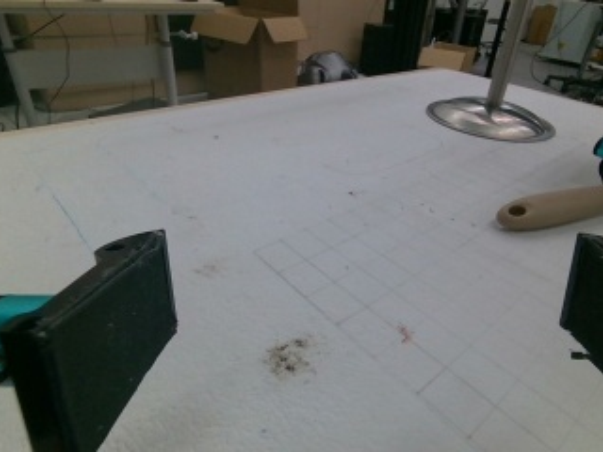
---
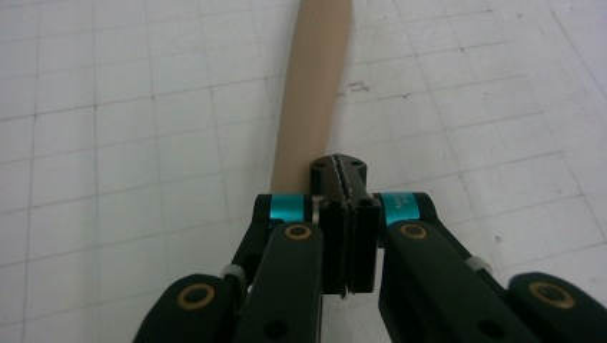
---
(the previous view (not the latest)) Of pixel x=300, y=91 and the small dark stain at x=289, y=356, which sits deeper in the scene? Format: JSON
{"result": "pixel x=300, y=91"}
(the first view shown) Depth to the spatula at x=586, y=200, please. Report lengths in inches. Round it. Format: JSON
{"result_in": 11}
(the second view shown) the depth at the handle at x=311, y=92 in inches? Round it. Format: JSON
{"result_in": 4}
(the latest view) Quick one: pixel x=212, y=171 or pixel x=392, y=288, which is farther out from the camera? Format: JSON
{"result": "pixel x=212, y=171"}
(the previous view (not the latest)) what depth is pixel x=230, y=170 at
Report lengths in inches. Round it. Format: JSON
{"result_in": 13}
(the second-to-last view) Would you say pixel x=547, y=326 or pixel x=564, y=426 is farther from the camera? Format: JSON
{"result": "pixel x=547, y=326"}
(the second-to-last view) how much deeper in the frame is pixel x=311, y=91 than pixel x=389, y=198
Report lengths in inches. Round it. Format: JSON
{"result_in": 10}
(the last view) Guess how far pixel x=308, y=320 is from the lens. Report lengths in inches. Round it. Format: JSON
{"result_in": 2}
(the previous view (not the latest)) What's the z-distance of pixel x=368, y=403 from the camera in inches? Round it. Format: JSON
{"result_in": 6}
